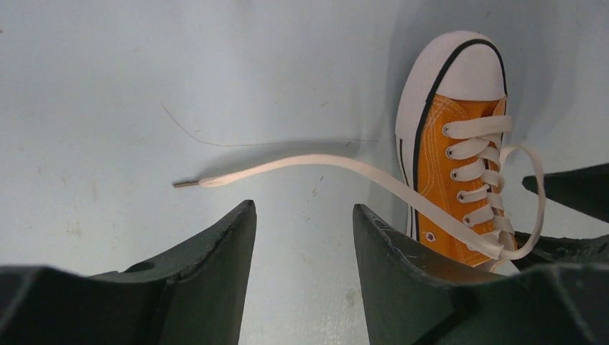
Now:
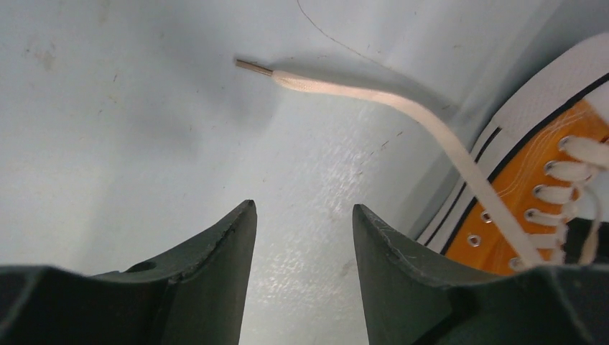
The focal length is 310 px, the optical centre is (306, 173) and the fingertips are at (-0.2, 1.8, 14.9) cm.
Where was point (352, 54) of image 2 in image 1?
[247, 147]
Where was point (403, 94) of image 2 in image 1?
[302, 153]
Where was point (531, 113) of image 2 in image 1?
[411, 120]
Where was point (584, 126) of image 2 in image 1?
[450, 113]
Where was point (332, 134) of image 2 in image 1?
[266, 201]
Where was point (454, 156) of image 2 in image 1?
[373, 176]
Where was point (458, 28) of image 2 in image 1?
[316, 93]
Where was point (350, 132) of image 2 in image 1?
[279, 195]
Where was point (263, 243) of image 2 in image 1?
[261, 300]
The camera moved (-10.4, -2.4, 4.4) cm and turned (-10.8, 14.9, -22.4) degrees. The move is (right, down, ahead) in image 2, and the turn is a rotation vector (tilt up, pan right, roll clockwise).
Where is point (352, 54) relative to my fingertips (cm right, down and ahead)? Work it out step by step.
Same point in image 1: (247, 147)
Lens distortion: small
With the camera's turn undone = (247, 147) rotated by (10.8, -14.9, 22.4) degrees = (184, 42)
Disparity in x = 184 - 352 = -168 px
Pixels from centre = 184 - 306 = -122 px
Depth = (focal length * move right - pixels from centre * move ahead) / disparity = (310 * (-10.4) - (-122) * 4.4) / (-168) = (-3224 - (-536.8)) / (-168) = -2687.2 / (-168) = 16.0 cm
Right of the camera = (x - centre x) * depth / focal length = (352 - 306) * 16.0 / 310 = 2.4 cm
Down from the camera = (y - centre y) * depth / focal length = (54 - 173) * 16.0 / 310 = -6.1 cm
From the fingertips = (right, down, depth) - fingertips = (2.4, -6.1, 16.0) - (-0.2, 1.8, 14.9) = (2.6, -7.9, 1.1) cm
Between the fingers? no
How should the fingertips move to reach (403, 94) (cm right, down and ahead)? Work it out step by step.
Same point in image 1: (302, 153)
Lens distortion: small
With the camera's turn undone = (302, 153) rotated by (10.8, -14.9, 22.4) degrees = (240, 76)
Disparity in x = 240 - 403 = -163 px
Pixels from centre = 240 - 306 = -66 px
Depth = (focal length * move right - pixels from centre * move ahead) / disparity = (310 * (-10.4) - (-66) * 4.4) / (-163) = (-3224 - (-290.4)) / (-163) = -2933.6 / (-163) = 18.0 cm
Right of the camera = (x - centre x) * depth / focal length = (403 - 306) * 18.0 / 310 = 5.6 cm
Down from the camera = (y - centre y) * depth / focal length = (94 - 173) * 18.0 / 310 = -4.6 cm
From the fingertips = (right, down, depth) - fingertips = (5.6, -4.6, 18.0) - (-0.2, 1.8, 14.9) = (5.8, -6.4, 3.1) cm
Between the fingers? no
